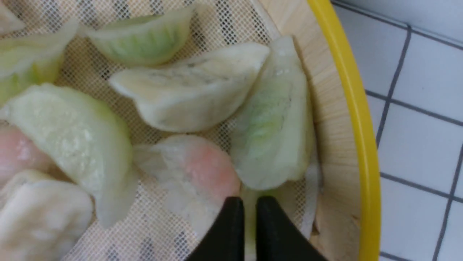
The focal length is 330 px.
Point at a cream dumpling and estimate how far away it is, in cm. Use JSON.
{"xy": [191, 98], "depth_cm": 11.1}
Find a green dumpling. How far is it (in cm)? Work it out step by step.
Location: (271, 127)
Endpoints: (264, 190), (282, 37)
Size in the image = sqrt((282 - 264)**2 + (190 - 37)**2) = 154 px
Physical size ~ 5.7 cm
Depth = focal length * physical size / size in the image = 330 * 5.7 / 154 = 12.2 cm
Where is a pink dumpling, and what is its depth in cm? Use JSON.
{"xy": [203, 170], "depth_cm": 12.2}
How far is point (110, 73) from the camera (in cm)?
12.9
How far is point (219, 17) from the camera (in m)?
0.13
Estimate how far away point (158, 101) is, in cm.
10.7
